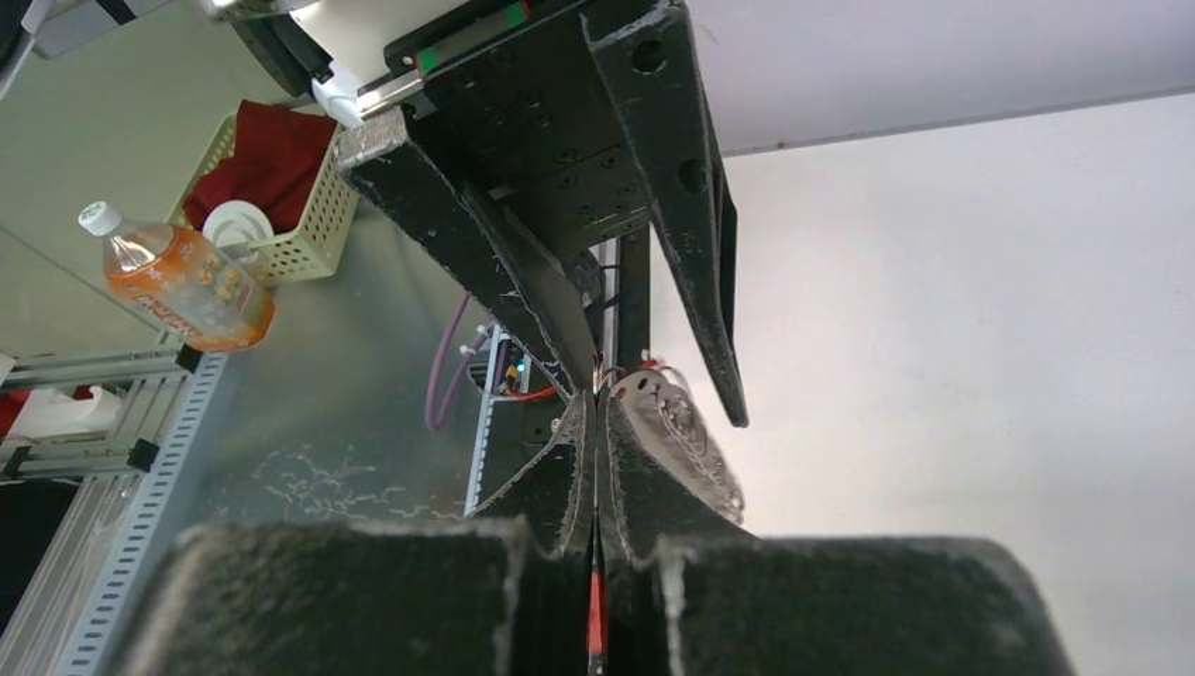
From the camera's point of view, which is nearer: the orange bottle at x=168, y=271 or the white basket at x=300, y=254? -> orange bottle
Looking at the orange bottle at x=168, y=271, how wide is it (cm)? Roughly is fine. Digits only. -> 9
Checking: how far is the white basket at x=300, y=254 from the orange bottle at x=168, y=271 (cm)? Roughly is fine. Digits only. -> 14
